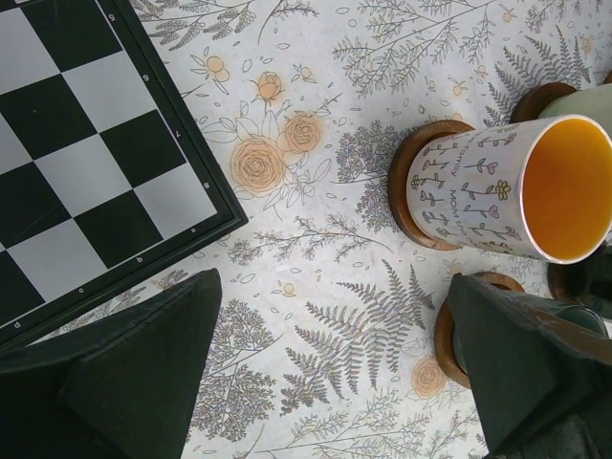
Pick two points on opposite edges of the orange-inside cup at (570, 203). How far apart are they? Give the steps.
Physical span ≈ 8.4 cm
Opposite edges: (570, 119), (570, 262)
Span in pixels = 262 - 119 = 143 px
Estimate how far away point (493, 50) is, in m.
0.365
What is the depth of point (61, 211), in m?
0.228
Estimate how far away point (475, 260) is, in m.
0.378
